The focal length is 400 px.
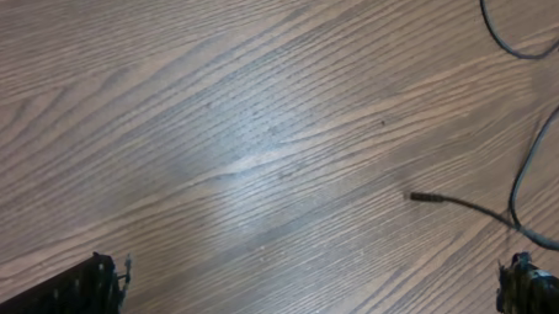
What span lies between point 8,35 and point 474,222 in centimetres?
48.1

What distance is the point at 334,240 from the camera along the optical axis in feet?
1.279

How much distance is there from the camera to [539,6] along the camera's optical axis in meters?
0.452

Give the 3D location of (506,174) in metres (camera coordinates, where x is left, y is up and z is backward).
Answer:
(-0.253, -0.019, -0.425)

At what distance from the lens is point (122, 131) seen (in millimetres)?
370

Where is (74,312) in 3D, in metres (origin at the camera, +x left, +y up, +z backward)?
(0.040, -0.030, -0.084)

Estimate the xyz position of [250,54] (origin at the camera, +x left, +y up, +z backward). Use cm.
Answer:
(2.8, 10.1, -39.3)

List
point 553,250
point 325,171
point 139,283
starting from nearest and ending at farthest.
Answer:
point 139,283 → point 325,171 → point 553,250

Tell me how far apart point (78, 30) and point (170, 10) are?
8.3 centimetres

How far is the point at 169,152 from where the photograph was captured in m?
0.374

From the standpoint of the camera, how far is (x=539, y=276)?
8.0 centimetres

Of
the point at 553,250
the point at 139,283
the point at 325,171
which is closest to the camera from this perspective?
the point at 139,283

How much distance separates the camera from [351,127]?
0.402 metres

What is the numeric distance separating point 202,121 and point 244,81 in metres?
0.055

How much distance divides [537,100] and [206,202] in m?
0.389

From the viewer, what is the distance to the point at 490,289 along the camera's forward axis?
1.344 ft

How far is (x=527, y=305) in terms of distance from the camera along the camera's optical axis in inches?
3.28

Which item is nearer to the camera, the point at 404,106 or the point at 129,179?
the point at 129,179

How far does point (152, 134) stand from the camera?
0.374m

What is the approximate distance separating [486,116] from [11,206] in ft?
1.533

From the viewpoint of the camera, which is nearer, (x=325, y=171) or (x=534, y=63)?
(x=325, y=171)

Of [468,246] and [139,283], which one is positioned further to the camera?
[468,246]

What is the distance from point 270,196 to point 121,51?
0.192 meters
